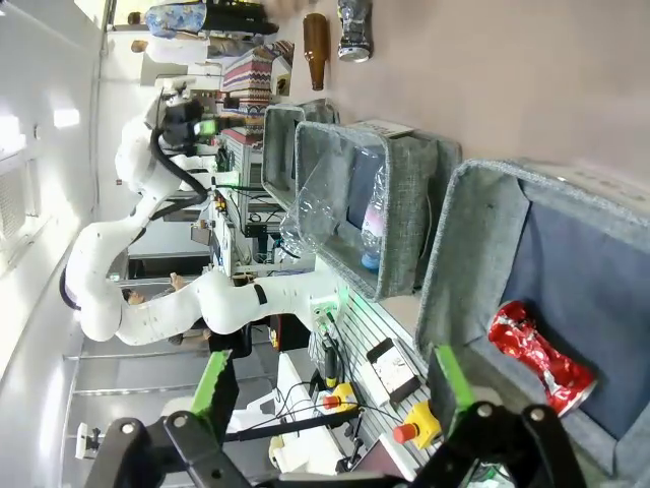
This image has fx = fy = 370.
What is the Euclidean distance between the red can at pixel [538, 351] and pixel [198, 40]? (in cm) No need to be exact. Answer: About 425 cm apart.
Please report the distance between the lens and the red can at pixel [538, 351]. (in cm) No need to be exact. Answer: Roughly 28 cm.
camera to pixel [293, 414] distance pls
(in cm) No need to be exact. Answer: Close to 113 cm.
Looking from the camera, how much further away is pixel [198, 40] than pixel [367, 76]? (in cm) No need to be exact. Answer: 279 cm farther.
